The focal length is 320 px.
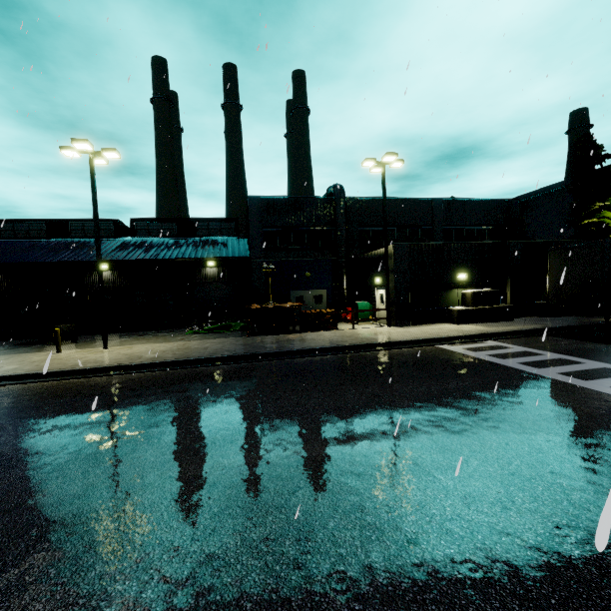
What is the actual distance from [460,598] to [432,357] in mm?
9790

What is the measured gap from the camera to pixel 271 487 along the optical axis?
4643mm

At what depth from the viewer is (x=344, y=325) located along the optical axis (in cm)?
2223

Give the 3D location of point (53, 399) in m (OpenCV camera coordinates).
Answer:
(-7.23, 2.70, 9.31)

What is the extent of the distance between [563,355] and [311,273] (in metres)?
17.9

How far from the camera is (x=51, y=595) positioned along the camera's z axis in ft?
10.3

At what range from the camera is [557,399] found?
7322 millimetres

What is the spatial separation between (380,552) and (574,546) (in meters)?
2.03

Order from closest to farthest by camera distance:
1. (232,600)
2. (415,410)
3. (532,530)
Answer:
(232,600)
(532,530)
(415,410)

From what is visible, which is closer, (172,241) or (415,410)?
(415,410)

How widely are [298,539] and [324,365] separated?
8046 mm

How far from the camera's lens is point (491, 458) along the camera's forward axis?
5.07 metres

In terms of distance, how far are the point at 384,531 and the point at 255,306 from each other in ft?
52.0

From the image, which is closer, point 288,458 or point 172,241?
point 288,458

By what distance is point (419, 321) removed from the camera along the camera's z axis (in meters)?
19.5

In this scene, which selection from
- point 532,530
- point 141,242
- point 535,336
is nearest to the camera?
point 532,530

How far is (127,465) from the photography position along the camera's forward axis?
17.9 ft

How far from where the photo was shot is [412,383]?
9.04m

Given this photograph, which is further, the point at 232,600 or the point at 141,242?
the point at 141,242

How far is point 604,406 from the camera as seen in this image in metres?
6.80

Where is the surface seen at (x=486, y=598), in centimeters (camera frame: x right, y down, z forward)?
(162, 261, 286)

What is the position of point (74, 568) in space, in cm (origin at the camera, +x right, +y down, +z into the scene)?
(-244, 278, 345)

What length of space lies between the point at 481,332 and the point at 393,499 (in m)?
13.4
